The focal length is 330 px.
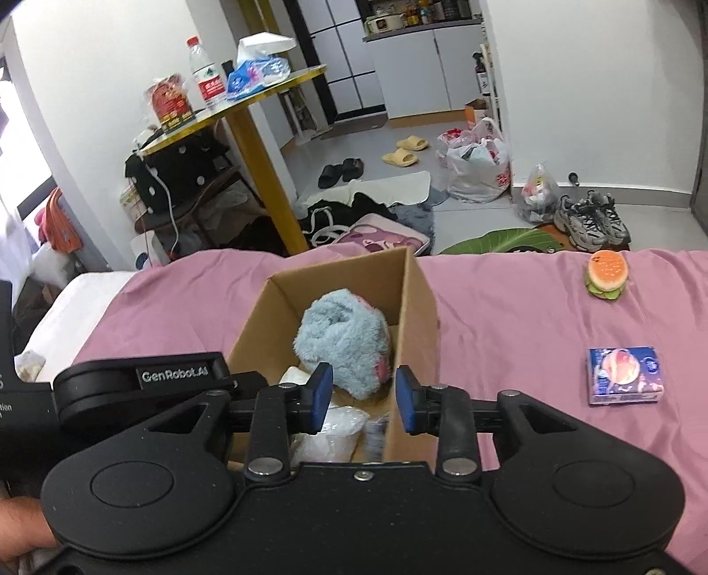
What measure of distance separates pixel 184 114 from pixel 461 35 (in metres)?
1.909

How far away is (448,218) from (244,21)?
269.0 centimetres

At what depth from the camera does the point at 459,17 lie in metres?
1.646

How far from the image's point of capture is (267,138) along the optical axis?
4.917 ft

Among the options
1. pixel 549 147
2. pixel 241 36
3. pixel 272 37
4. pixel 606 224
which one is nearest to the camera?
pixel 272 37

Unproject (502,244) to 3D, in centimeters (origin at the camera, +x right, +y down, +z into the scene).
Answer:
(47.3, -16.6, 105.9)

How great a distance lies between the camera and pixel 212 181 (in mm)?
1128

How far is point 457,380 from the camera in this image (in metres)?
0.285

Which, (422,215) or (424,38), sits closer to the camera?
(422,215)

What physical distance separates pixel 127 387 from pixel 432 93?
2.453 m

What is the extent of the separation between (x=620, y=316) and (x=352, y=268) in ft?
0.920

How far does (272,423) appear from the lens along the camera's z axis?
0.073 m

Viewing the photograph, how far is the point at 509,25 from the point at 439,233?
2.725 ft

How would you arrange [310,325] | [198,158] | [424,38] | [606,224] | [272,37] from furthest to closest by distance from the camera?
[424,38] > [198,158] > [606,224] > [272,37] > [310,325]

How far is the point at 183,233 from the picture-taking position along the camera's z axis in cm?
115.5

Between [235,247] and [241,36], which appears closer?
[235,247]

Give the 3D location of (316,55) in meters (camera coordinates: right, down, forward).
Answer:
(-0.419, -2.105, 2.351)

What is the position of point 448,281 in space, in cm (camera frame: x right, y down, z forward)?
(9.6, -1.4, 37.2)

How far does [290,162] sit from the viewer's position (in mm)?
2359

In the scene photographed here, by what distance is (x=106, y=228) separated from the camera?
1117mm

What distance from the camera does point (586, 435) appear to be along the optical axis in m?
0.059

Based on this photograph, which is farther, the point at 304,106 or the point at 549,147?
the point at 304,106

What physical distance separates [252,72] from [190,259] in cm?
42.1
